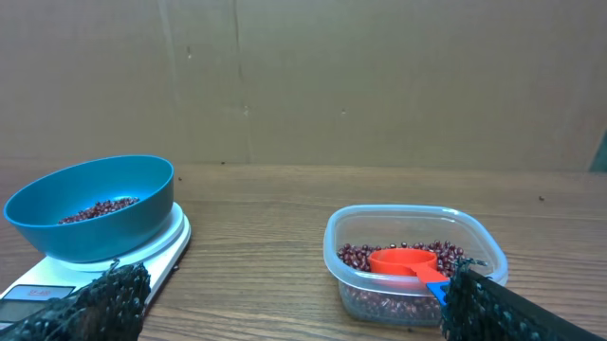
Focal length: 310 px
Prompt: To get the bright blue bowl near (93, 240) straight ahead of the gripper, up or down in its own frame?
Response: In the gripper's own frame, pointing straight at the bright blue bowl near (93, 240) requires the gripper to move down.

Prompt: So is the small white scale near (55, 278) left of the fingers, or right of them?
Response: Left, that's it.

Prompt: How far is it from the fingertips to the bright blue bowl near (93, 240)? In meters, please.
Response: Estimated at 0.29 meters.

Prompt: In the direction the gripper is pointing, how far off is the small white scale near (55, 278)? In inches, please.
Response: 7 inches from the fingertips.

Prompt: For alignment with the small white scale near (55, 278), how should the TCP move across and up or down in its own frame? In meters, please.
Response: Move the gripper 0.27 meters to the left and 0.17 meters down.

